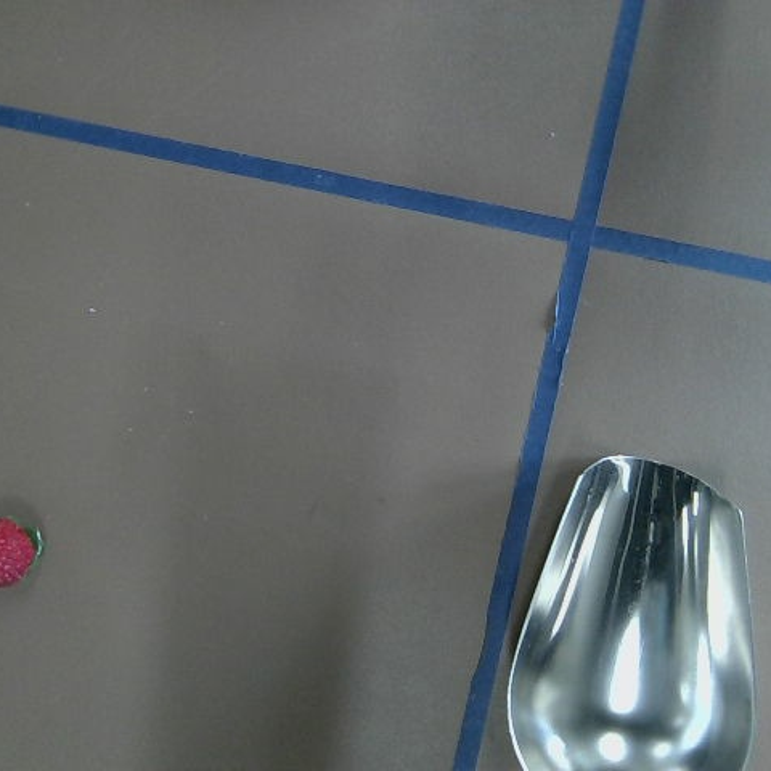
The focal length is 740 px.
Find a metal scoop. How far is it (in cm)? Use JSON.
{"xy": [633, 628], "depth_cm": 31.4}
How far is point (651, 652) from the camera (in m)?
0.311
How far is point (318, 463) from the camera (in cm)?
34.0
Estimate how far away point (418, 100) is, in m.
0.342
